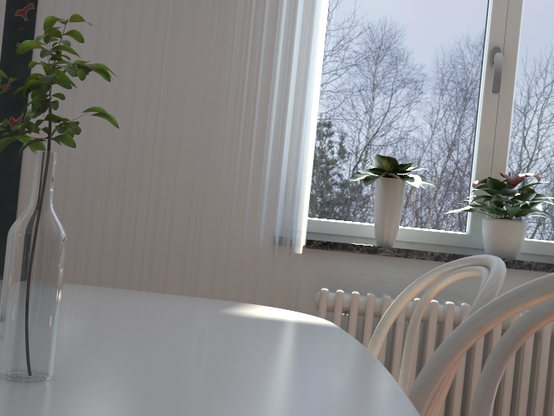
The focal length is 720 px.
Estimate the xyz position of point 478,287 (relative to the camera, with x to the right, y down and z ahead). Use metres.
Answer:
(0.68, 0.27, 2.46)

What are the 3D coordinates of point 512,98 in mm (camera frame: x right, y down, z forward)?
(868, -403, 2707)

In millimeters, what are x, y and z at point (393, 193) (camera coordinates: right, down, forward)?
(400, -48, 2499)

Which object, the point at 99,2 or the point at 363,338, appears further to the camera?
the point at 99,2

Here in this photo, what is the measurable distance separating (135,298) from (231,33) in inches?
54.4

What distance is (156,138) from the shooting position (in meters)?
2.53

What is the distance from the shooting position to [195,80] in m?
2.51

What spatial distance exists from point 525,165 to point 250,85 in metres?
1.07

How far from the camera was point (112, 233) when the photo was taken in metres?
2.51

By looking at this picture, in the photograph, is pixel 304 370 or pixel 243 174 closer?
pixel 304 370

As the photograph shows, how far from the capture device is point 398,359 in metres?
2.25

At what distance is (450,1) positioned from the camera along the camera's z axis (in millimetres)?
2787

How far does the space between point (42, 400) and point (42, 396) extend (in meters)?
0.01

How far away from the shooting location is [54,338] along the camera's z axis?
0.58 m

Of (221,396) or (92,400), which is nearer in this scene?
(92,400)

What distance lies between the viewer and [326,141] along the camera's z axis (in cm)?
280

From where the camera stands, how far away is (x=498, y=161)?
8.85 feet

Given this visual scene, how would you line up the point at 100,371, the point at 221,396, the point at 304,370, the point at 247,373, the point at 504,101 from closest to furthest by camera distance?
the point at 221,396
the point at 100,371
the point at 247,373
the point at 304,370
the point at 504,101

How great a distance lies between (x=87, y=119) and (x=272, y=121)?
65 cm

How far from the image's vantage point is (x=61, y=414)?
0.48 meters

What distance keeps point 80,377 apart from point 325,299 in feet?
5.63

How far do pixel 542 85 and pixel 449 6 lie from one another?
46cm

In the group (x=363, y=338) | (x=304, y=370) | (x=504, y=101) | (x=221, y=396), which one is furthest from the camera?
(x=504, y=101)
